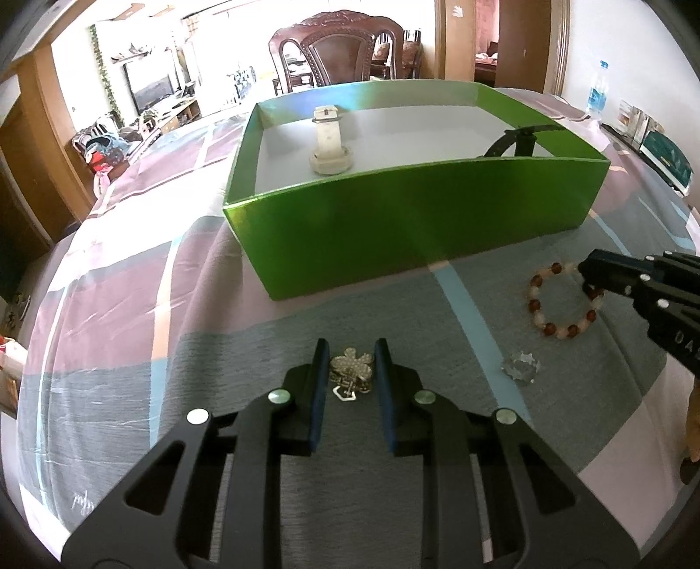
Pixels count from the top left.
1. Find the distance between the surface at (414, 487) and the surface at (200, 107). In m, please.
about 5.031 m
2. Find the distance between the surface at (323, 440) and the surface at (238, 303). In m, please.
about 0.097 m
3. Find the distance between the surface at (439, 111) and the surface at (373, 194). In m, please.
about 0.250 m
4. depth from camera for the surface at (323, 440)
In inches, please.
about 4.3 in
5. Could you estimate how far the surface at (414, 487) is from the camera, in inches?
about 3.6 in
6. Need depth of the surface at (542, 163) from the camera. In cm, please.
about 11.6 cm
